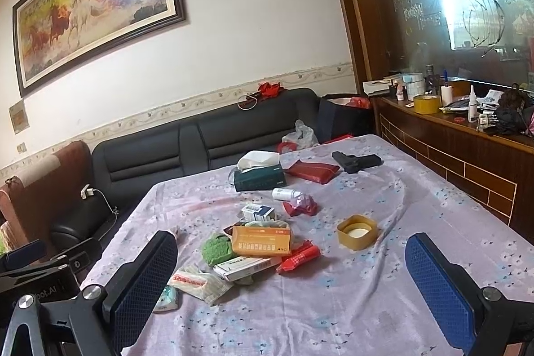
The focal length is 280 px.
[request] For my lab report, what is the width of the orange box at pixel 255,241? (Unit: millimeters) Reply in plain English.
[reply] A grasp on the orange box at pixel 255,241 requires a jaw opening of about 52 millimeters.
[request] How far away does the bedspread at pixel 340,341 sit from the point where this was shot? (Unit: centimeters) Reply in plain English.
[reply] Seen from the camera, the bedspread at pixel 340,341 lies at a depth of 30.2 centimeters.
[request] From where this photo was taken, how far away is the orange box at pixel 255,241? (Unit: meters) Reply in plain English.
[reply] Relative to the camera, the orange box at pixel 255,241 sits at a depth of 0.469 meters.
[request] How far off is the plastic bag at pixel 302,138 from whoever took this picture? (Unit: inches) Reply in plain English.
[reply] The plastic bag at pixel 302,138 sits 66.8 inches from the camera.
